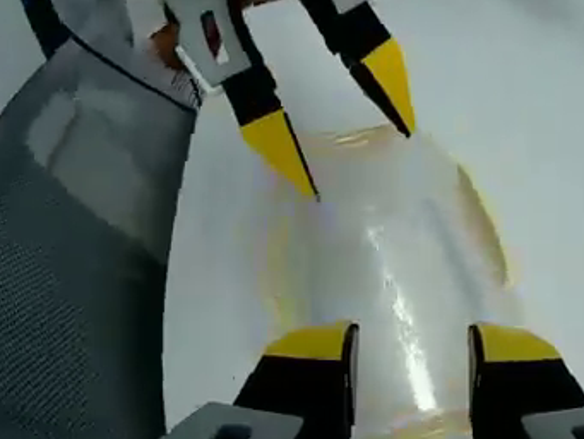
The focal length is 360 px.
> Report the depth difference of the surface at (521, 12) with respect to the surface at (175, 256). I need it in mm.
89 mm
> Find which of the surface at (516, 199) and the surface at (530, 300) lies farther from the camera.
the surface at (516, 199)
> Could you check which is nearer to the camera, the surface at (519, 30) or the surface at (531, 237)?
the surface at (531, 237)
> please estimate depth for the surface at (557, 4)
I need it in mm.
398 mm
